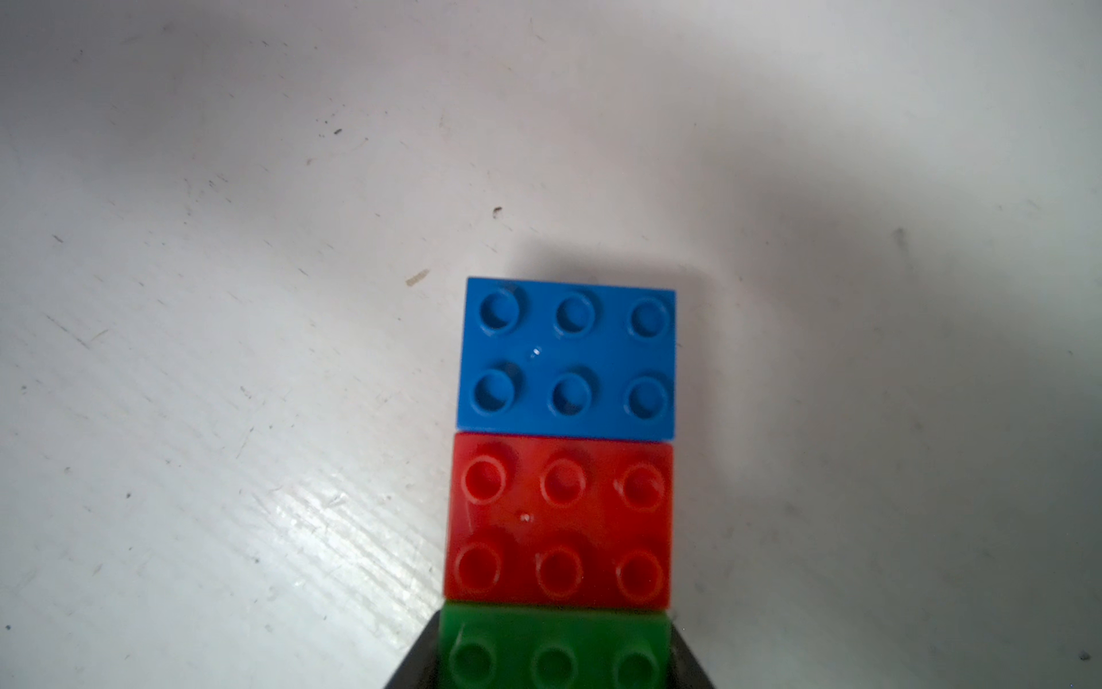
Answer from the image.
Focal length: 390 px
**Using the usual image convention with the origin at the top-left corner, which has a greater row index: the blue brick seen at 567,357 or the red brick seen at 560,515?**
The red brick

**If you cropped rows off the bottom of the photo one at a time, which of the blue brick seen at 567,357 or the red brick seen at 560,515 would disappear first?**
The red brick

